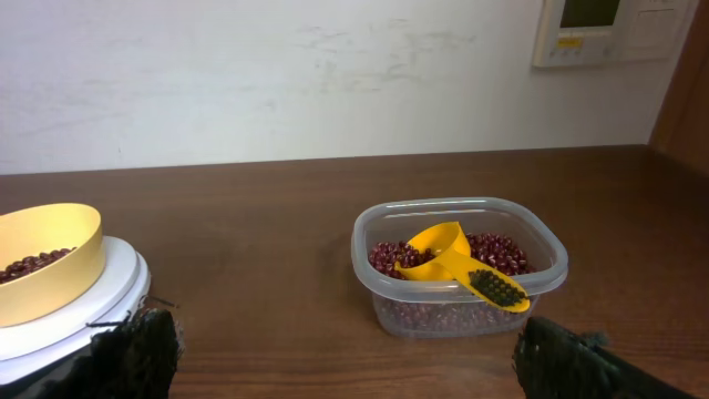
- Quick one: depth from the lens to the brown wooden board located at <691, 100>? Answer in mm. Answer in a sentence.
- The estimated depth of the brown wooden board located at <691, 100> from the camera is 558 mm.
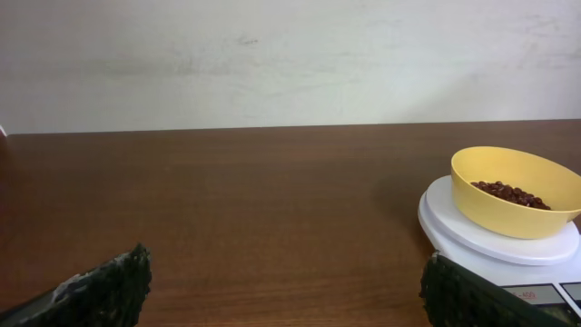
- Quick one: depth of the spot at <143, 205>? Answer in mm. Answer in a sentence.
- The estimated depth of the spot at <143, 205> from the camera is 397 mm.
